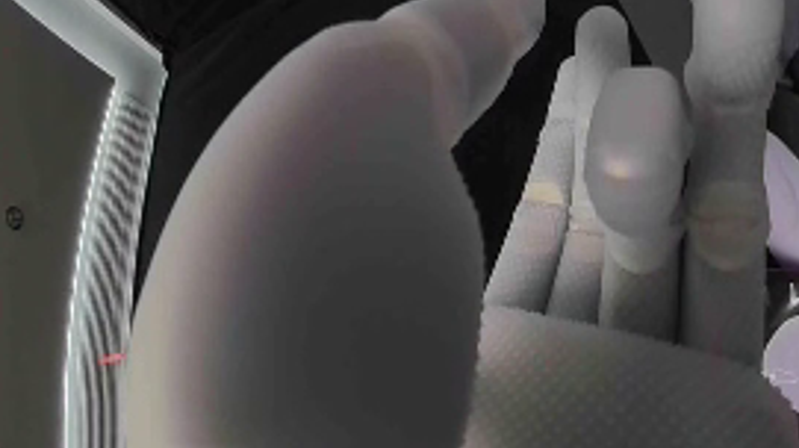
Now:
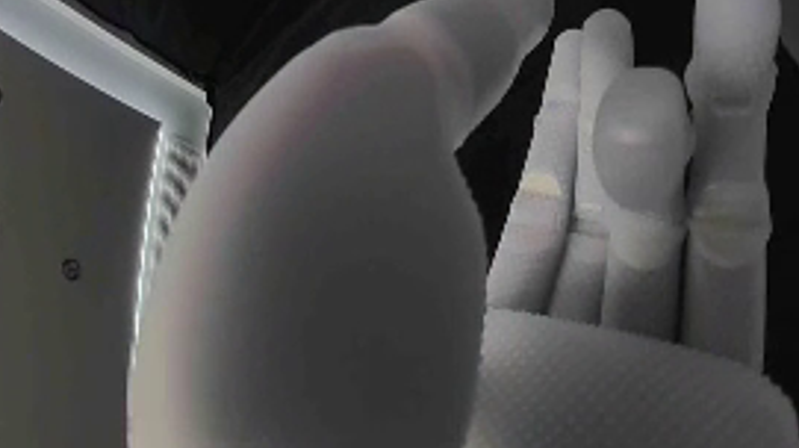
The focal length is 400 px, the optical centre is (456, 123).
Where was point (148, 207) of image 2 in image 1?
[95, 163]
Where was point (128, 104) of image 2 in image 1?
[84, 55]
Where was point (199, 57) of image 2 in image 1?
[160, 18]
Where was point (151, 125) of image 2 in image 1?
[105, 80]
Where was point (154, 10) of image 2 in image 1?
out of view
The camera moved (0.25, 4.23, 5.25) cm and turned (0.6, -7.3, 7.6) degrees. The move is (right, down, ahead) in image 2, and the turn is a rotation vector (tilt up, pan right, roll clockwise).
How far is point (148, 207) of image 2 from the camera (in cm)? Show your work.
Match in image 1: (95, 163)
Lens distortion: too large to triangulate
Estimated depth ≈ 123.6 cm
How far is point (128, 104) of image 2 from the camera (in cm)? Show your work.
Match in image 1: (84, 55)
Lens distortion: too large to triangulate
Estimated depth ≈ 125.3 cm
